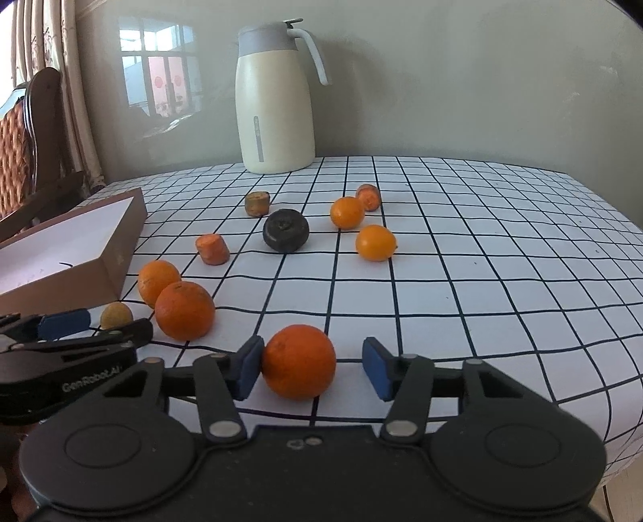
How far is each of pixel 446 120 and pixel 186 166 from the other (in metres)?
0.584

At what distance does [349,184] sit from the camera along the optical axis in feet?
1.376

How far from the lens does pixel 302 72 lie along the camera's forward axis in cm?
41.6

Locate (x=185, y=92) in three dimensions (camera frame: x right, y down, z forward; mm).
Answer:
(-288, -401, 531)

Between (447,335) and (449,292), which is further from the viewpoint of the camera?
(449,292)

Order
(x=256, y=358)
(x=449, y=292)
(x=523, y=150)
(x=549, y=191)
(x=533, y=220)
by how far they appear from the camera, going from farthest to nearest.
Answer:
(x=523, y=150) → (x=549, y=191) → (x=533, y=220) → (x=449, y=292) → (x=256, y=358)

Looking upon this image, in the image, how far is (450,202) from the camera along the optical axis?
1.149 ft

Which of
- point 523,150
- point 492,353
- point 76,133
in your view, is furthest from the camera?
point 76,133

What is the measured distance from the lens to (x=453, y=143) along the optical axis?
1.732 ft

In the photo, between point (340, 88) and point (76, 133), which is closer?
point (340, 88)

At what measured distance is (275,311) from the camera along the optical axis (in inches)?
8.35

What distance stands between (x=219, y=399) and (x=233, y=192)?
0.407 meters

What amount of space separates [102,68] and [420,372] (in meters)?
0.902

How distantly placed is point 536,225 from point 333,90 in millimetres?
438

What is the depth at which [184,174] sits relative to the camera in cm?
56.4

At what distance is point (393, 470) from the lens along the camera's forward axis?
45 mm

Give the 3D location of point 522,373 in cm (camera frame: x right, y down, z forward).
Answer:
(12.4, 6.0, 14.2)

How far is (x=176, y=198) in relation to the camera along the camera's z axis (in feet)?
1.440

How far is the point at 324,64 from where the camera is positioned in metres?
0.388

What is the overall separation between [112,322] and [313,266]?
169 millimetres

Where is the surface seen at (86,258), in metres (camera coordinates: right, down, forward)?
(-0.293, -0.019, 0.301)

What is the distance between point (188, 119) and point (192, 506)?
70.9 cm

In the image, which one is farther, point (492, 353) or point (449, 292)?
point (449, 292)
